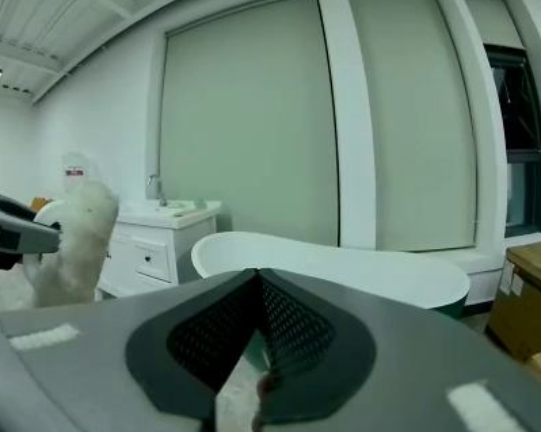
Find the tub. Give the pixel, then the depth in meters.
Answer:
(339, 267), 1.156 meters

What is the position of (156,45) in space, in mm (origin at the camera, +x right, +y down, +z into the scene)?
(-1081, -1551, 1337)

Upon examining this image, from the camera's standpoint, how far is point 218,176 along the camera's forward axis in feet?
4.980

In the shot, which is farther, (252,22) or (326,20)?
(252,22)

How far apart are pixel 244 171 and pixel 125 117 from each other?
130.0 centimetres

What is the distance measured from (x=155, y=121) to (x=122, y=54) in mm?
965

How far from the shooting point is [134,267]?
1103 mm

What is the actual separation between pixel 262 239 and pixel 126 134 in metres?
1.548

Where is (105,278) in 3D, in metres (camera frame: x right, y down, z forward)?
(-1.153, 0.496, 1.231)

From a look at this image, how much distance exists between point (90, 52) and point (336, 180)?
10.161ft

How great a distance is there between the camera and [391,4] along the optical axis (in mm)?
892

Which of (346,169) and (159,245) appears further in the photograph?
(346,169)

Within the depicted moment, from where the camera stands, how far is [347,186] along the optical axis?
46.08 inches

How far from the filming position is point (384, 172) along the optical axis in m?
1.211

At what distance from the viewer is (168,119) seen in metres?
1.559

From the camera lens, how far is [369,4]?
938mm

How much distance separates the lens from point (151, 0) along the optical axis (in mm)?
1035

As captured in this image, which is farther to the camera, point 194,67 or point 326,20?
point 194,67
